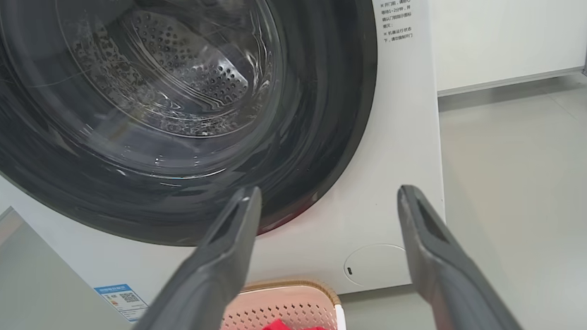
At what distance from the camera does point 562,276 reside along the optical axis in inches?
19.64

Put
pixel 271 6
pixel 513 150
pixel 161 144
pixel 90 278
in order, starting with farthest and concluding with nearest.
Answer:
pixel 513 150
pixel 90 278
pixel 161 144
pixel 271 6

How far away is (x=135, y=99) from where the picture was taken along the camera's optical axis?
0.47 metres

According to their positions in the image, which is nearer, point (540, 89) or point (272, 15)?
point (272, 15)

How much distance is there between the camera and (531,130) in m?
0.85

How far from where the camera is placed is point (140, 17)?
1.387 feet

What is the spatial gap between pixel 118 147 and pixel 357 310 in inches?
17.41

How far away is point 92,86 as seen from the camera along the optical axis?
1.522ft

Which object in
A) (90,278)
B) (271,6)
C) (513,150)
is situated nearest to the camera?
(271,6)

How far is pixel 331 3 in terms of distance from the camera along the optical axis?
0.34 metres

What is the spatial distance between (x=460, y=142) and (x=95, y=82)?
2.725ft

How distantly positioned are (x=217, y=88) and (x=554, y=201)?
664 millimetres

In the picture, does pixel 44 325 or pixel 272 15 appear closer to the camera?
pixel 272 15

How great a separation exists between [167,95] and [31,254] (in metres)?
1.01

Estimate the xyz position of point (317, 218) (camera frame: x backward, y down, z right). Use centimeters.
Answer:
(-48.9, 7.5, 3.5)

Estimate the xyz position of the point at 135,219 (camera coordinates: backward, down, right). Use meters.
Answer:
(-0.488, 0.073, -0.207)

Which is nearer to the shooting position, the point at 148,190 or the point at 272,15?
the point at 272,15

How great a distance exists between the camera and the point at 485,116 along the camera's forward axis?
987 millimetres

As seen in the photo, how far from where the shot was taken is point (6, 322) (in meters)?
0.91

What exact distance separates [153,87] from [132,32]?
63 millimetres

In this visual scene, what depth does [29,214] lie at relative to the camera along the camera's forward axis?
53.8 cm

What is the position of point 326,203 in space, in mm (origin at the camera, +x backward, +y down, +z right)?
(-474, 53, 45)

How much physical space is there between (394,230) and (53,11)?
0.49m
